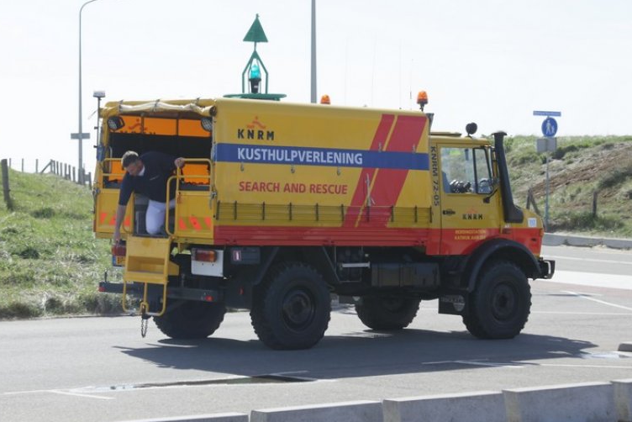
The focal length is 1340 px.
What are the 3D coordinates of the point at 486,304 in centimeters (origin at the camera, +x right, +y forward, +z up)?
(220, 1740, -121)

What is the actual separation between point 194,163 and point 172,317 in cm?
196

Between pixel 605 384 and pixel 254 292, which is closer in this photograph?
pixel 605 384

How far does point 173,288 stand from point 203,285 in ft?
1.16

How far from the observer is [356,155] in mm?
16164

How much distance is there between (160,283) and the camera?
15.5 metres

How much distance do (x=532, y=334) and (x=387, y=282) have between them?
271 centimetres

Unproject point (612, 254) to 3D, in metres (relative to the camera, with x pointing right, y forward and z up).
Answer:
(7.97, 36.26, -1.16)

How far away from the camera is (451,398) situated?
9.91 metres

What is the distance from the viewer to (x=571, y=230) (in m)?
44.7

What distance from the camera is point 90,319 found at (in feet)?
65.8

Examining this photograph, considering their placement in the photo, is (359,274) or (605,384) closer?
(605,384)

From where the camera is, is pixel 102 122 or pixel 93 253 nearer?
pixel 102 122

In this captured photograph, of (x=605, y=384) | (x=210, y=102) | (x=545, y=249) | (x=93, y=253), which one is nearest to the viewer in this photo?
(x=605, y=384)

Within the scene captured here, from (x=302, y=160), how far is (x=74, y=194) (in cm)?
3074

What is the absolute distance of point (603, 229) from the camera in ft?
145

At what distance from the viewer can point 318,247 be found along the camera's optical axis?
1612 centimetres

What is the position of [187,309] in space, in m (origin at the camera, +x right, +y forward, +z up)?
(-1.62, 16.93, -1.25)

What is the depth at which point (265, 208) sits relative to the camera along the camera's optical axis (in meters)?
15.4

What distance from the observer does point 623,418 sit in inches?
423

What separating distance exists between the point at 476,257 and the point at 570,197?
34.0m

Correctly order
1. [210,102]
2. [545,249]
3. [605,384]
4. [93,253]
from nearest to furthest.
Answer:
1. [605,384]
2. [210,102]
3. [93,253]
4. [545,249]

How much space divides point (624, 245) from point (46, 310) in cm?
2303
